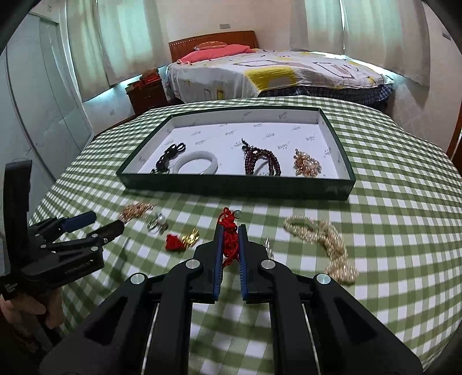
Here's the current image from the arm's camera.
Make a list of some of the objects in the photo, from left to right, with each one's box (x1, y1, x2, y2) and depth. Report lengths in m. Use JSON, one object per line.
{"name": "silver ring", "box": [147, 212, 168, 232], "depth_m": 0.192}
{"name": "black cord bracelet", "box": [150, 142, 186, 174], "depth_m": 0.271}
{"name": "white bangle", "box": [171, 151, 218, 174], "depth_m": 0.250}
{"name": "red pillow", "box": [177, 44, 255, 65], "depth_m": 1.672}
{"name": "gold pendant", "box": [180, 228, 199, 248], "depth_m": 0.176}
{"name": "red pillow", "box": [194, 41, 227, 50], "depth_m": 1.697}
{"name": "pearl necklace", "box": [284, 215, 358, 284], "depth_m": 0.125}

